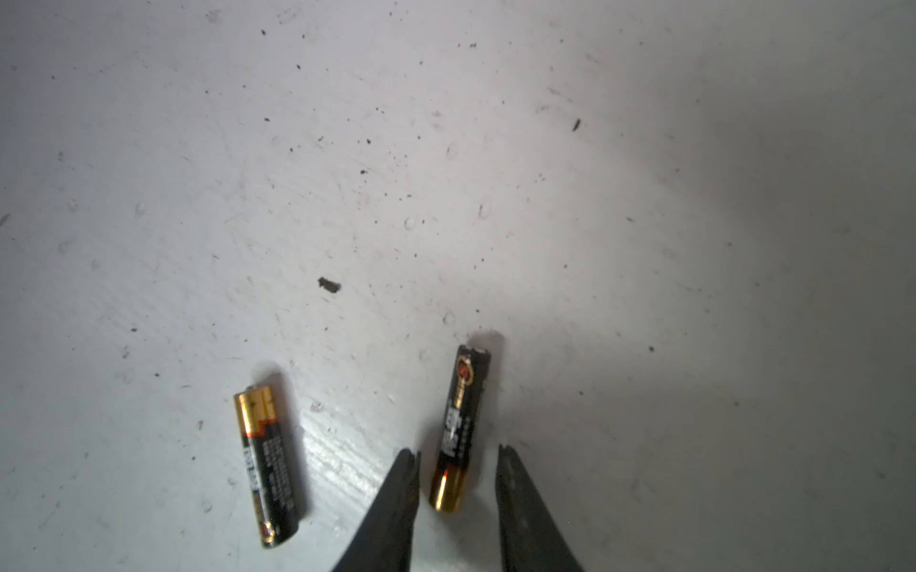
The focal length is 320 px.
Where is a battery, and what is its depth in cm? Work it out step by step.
Pixel: (458, 421)
Endpoints: (441, 511), (475, 349)
Span in pixels = √((475 - 441)² + (511 - 349)²) = 166 px
Actual span ≈ 4.4 cm
Depth = focal length · actual span / span in pixels = 320 · 4.4 / 166 = 8.5 cm
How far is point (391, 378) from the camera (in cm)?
10.2
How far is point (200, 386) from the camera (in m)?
0.107
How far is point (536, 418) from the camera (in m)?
0.098
